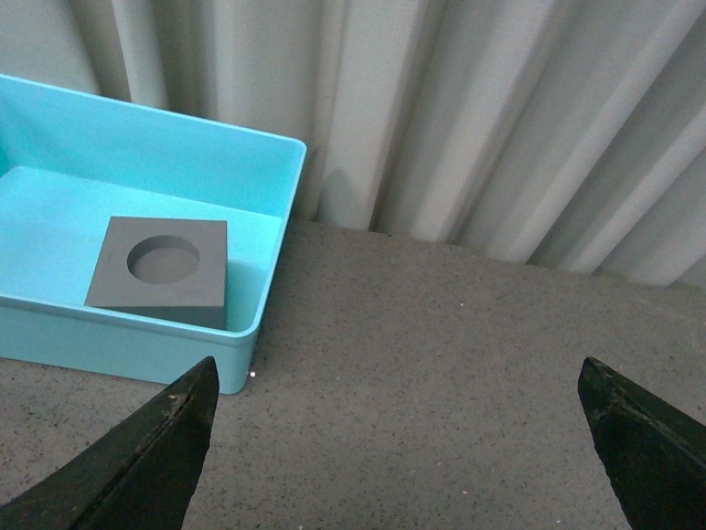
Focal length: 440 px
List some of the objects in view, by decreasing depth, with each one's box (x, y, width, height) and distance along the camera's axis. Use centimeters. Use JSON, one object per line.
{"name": "light blue plastic bin", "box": [0, 75, 306, 319], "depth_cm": 46.5}
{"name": "gray block", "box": [85, 216, 142, 113], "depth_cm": 33.4}

